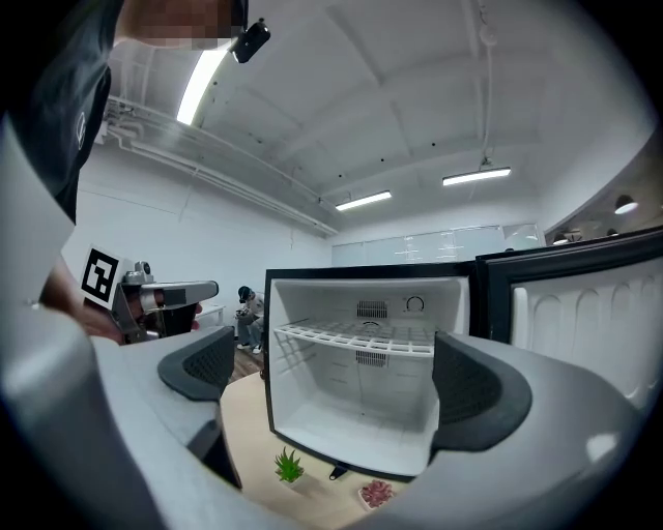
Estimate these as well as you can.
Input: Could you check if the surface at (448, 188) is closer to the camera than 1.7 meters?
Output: No.
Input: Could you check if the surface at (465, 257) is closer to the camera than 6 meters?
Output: Yes.
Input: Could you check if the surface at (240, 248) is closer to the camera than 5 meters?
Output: Yes.
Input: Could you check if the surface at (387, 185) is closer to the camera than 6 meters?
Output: Yes.
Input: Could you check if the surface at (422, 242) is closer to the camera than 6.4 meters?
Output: Yes.
